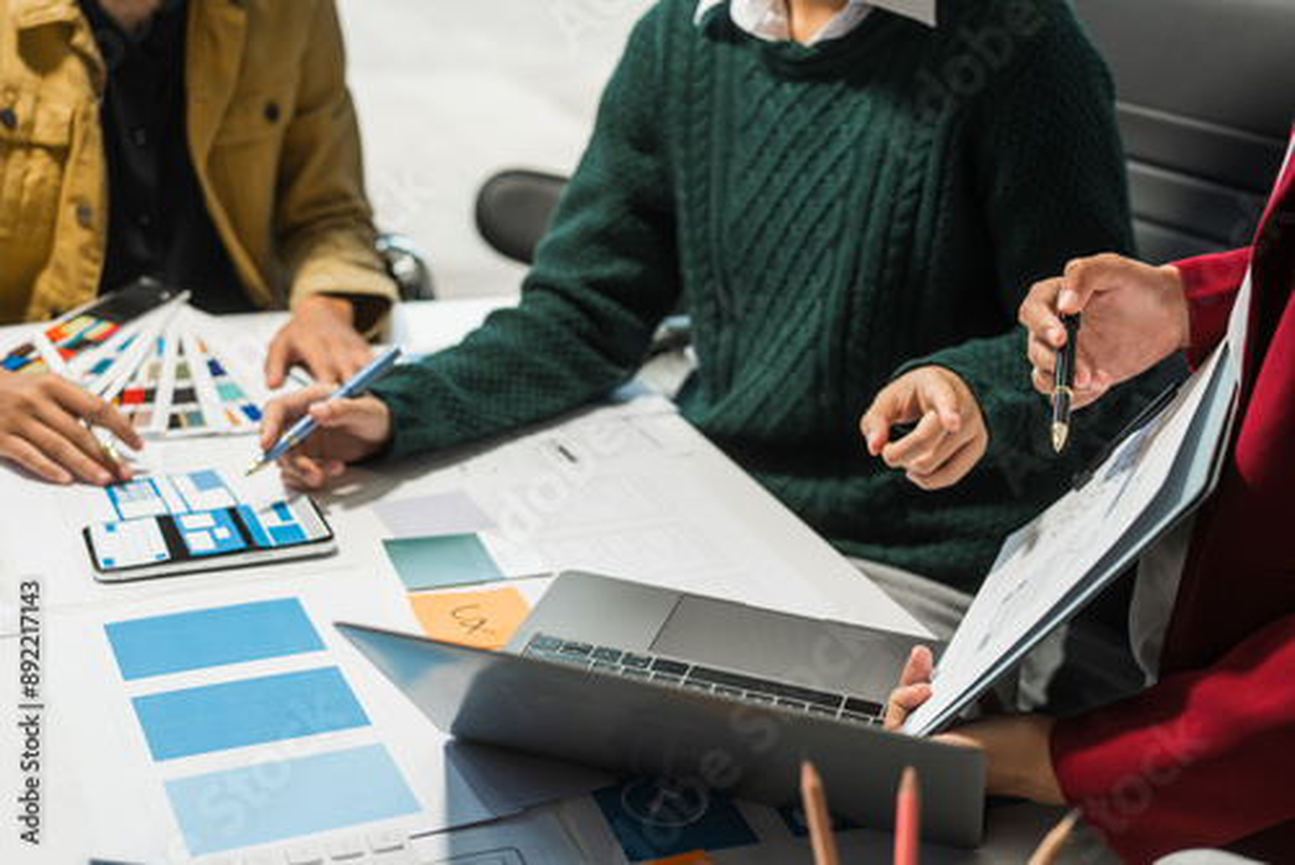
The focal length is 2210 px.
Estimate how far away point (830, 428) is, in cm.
158.0
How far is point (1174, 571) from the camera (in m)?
1.139
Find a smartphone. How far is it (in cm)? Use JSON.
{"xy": [205, 539], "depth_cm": 130.4}
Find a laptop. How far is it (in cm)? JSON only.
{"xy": [695, 697], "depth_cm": 102.8}
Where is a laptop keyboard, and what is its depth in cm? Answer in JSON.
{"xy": [705, 679], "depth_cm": 118.9}
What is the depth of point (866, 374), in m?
1.555
